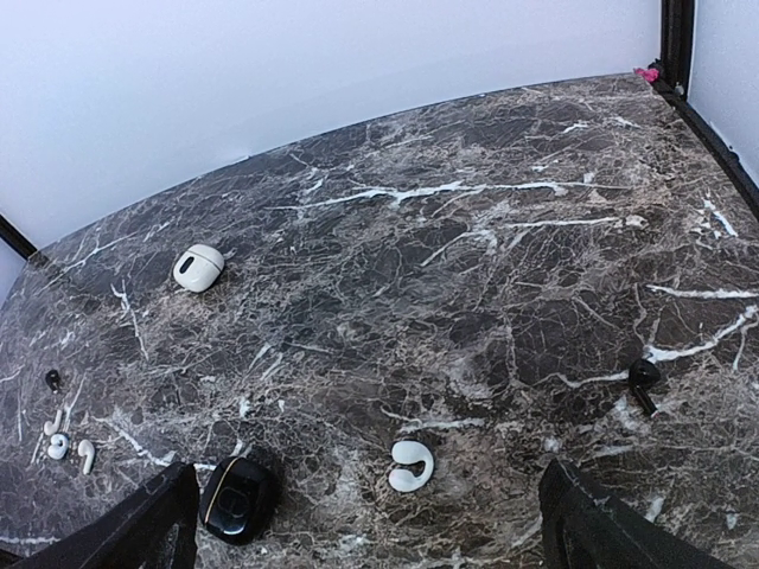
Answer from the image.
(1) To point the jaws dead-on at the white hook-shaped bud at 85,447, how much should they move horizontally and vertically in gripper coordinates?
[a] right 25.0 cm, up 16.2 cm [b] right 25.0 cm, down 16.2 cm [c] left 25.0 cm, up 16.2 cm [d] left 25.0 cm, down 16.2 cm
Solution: [d] left 25.0 cm, down 16.2 cm
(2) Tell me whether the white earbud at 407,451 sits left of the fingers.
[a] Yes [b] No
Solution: [b] No
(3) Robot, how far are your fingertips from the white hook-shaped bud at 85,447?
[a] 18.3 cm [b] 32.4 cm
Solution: [b] 32.4 cm
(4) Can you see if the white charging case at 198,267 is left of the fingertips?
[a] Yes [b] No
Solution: [a] Yes
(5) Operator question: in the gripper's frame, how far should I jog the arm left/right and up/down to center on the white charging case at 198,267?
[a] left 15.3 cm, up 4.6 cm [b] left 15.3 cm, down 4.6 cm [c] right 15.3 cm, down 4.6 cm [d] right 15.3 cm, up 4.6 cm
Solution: [b] left 15.3 cm, down 4.6 cm
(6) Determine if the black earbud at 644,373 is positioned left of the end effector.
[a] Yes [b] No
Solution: [b] No
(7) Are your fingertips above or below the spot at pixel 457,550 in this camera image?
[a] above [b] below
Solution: [a] above
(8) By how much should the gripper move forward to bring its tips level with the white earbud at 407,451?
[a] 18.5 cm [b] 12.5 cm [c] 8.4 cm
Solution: [c] 8.4 cm
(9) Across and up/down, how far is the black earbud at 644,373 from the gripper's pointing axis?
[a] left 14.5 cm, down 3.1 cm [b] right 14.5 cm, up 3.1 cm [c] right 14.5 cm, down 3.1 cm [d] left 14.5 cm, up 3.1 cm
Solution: [c] right 14.5 cm, down 3.1 cm
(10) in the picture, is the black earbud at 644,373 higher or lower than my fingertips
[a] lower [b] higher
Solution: [b] higher
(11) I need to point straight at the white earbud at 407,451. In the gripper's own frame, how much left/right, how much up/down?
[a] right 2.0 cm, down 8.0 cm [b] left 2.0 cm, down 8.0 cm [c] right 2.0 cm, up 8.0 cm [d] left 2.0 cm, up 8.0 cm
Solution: [a] right 2.0 cm, down 8.0 cm
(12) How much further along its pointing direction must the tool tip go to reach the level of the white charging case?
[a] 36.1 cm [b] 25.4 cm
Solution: [b] 25.4 cm
